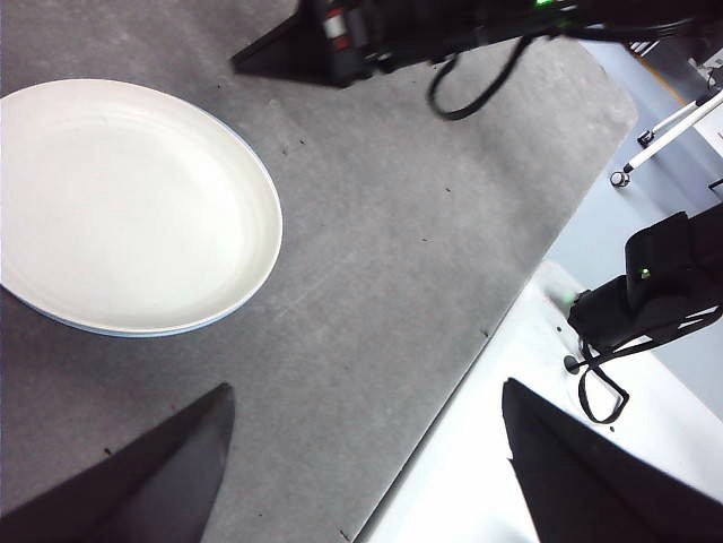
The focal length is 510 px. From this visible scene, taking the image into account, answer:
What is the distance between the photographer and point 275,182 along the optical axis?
443 millimetres

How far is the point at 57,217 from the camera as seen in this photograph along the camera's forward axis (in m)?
0.333

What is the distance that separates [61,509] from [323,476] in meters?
0.299

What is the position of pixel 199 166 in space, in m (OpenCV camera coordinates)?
(-0.135, -0.083, 0.408)

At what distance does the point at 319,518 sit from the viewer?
0.339 m

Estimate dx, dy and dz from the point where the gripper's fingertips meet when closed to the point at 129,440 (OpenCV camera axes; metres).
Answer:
(-0.145, 0.071, 0.185)

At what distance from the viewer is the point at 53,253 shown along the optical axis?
12.82 inches

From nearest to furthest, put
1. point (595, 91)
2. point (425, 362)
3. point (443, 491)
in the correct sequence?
1. point (443, 491)
2. point (425, 362)
3. point (595, 91)

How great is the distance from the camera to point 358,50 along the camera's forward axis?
349mm

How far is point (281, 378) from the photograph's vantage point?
0.370 m

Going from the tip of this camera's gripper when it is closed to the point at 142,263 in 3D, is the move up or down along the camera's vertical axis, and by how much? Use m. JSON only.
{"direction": "up", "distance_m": 0.036}

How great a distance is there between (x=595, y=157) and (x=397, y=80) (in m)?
0.320

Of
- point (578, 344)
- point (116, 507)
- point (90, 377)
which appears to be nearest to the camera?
point (116, 507)

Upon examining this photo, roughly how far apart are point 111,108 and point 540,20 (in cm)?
30.2

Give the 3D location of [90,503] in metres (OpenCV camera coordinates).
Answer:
(-0.040, 0.033, 0.074)

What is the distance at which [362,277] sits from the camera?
0.442 meters

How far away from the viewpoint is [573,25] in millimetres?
326

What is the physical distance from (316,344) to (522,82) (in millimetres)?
521

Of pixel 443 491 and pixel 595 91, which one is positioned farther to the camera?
pixel 595 91

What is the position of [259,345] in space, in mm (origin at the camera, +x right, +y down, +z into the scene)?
(-81, 53, 374)

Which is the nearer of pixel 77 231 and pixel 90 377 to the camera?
pixel 90 377

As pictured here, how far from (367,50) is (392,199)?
0.565 feet

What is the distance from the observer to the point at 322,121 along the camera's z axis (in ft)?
1.646

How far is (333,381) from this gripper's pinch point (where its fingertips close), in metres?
0.271

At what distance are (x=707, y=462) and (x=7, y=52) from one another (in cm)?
74.3

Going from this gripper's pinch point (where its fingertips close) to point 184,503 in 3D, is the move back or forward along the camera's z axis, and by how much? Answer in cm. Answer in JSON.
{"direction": "back", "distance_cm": 2.8}

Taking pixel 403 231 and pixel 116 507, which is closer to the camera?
pixel 116 507
